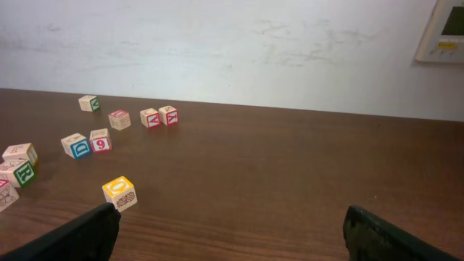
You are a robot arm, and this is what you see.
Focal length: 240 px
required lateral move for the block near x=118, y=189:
left
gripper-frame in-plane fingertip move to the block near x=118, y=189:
15 centimeters left / 13 centimeters down
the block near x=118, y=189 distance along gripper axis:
17 centimeters
